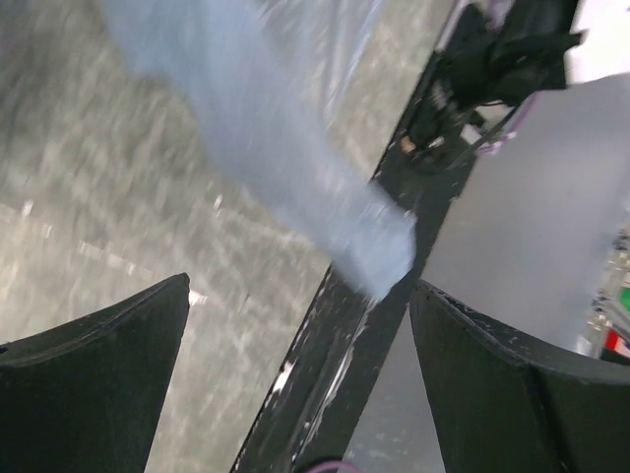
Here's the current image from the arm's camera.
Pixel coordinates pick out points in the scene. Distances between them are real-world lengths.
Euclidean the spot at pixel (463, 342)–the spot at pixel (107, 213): 29.7 cm.
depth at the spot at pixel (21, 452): 6.8 cm.
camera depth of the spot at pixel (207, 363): 35.5 cm.
